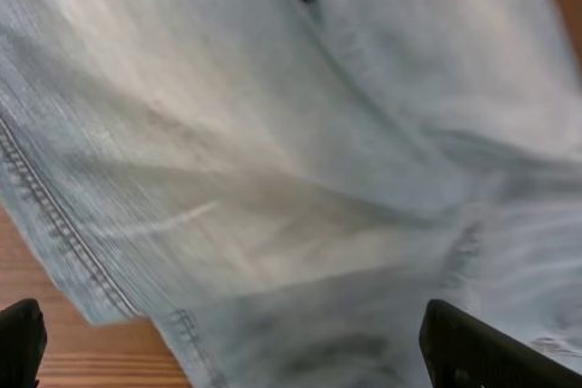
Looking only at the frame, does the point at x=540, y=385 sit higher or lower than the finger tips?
lower
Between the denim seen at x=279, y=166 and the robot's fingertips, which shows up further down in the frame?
the robot's fingertips
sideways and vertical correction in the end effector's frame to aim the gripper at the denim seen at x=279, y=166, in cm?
3.0cm right, 4.0cm down
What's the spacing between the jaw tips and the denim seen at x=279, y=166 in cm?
18.9cm
